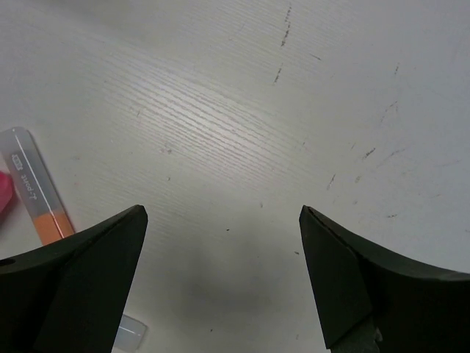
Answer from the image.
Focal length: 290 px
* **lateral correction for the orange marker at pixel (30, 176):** left
